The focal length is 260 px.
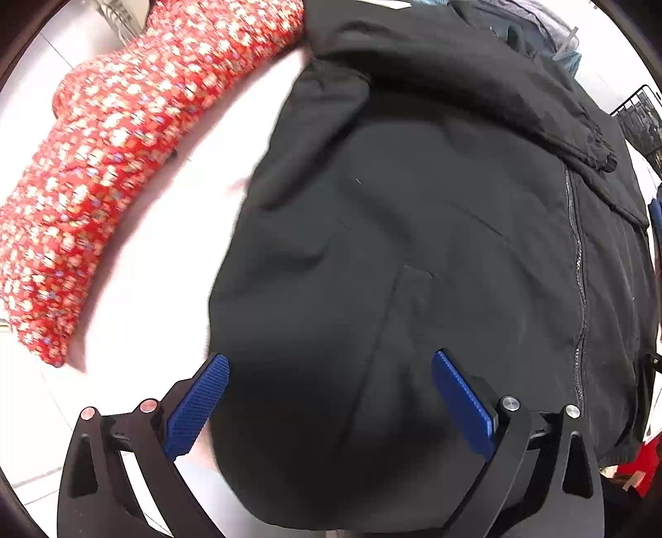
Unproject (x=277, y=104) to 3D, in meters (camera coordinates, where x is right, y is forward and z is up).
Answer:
(-0.055, 0.219, 0.180)

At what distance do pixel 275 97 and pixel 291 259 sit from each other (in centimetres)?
19.2

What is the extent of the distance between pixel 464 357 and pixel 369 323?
0.08 metres

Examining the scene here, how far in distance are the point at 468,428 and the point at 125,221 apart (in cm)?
32.4

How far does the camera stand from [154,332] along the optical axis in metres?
0.19

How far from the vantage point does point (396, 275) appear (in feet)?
0.56

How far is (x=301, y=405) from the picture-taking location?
15.4cm

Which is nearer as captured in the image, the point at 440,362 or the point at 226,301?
the point at 440,362

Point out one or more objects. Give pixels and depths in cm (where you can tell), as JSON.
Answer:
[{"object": "red flowered cloth", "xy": [123, 145]}, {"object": "black jacket", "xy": [413, 248], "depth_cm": 17.5}]

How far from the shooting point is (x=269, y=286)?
169 mm

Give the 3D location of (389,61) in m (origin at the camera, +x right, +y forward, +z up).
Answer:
(0.055, 0.169, 0.199)

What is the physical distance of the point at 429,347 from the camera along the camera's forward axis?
0.534 ft

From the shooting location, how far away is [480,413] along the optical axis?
63 millimetres

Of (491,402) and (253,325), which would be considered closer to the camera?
(491,402)

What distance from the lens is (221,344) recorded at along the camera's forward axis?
167mm

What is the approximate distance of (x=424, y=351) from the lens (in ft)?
0.53

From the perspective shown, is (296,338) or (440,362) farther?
(296,338)

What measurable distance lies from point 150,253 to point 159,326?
6.9cm
